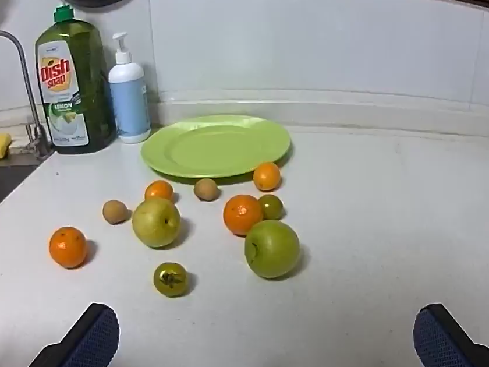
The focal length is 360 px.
required jaw opening for the green apple @ (272, 246) - 4.8 centimetres
direct distance the lime green plate @ (208, 146)–the green apple @ (272, 246) - 29.6 centimetres
